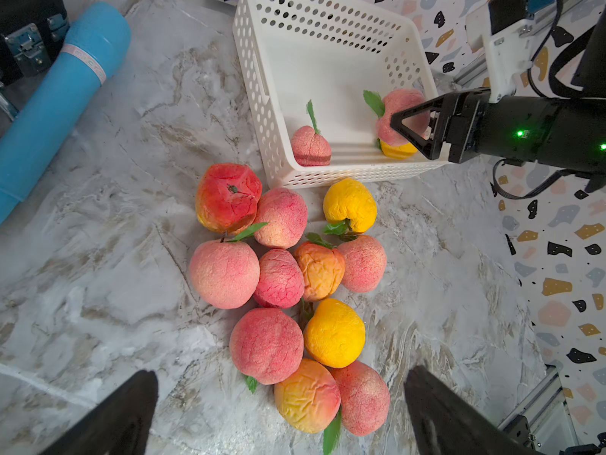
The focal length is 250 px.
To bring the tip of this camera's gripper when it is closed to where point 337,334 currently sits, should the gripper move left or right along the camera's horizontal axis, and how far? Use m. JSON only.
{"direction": "right", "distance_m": 0.044}

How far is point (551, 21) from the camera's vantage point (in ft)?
2.065

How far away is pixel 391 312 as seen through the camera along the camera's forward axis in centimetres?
41.8

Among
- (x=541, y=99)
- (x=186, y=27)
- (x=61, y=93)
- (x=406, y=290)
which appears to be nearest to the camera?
(x=61, y=93)

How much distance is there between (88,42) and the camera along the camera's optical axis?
0.228 m

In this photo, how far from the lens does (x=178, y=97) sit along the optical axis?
1.007ft

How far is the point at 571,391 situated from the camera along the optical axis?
0.646 meters

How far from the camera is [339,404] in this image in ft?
0.854

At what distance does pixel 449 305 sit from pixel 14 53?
2.150 ft

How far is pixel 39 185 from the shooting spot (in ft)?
0.708

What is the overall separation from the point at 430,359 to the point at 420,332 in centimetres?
4.4

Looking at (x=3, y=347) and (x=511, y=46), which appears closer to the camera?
(x=3, y=347)

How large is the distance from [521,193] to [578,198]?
95 millimetres

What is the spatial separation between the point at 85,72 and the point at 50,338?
0.226m

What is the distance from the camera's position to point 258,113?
33.5 centimetres

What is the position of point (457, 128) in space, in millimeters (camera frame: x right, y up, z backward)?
(166, 100, -298)

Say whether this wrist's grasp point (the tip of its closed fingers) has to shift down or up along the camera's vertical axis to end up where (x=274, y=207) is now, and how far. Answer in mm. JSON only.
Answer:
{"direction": "up", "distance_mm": 73}

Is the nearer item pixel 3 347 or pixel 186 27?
pixel 3 347

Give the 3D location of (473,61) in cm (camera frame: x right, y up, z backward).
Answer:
(43.4, 39.8, -71.7)

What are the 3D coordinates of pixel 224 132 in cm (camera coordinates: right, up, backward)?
(-10.5, 11.6, -33.0)

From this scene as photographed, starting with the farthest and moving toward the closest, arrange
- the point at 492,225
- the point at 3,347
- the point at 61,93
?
the point at 492,225, the point at 61,93, the point at 3,347

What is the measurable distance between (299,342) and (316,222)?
17.1 cm

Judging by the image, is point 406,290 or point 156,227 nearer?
point 156,227

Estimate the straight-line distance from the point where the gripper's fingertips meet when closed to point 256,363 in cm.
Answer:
15.7

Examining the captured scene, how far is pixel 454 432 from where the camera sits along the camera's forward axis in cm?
7.0

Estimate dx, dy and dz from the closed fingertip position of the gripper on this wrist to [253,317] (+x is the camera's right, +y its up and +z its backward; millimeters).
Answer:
(-42, -32, -159)

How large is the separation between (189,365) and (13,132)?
245mm
